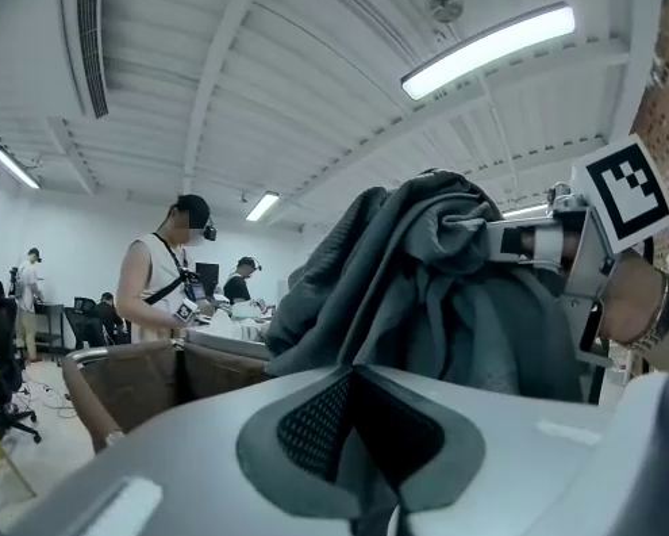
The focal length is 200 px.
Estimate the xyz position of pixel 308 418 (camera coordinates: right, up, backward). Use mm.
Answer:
(-11, -59, -69)

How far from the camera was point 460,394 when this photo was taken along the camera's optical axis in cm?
6.2

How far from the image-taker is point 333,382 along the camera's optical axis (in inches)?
3.31

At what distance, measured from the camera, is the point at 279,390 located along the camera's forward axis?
0.076 meters

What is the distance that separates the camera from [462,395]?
0.061m

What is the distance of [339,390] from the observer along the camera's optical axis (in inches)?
3.46

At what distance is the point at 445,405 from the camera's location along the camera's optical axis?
2.27 inches

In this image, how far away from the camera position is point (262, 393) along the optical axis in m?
0.073

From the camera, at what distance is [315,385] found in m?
0.080

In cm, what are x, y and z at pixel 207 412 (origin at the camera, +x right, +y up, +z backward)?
(-4.5, -5.0, -5.7)

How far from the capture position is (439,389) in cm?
7.0
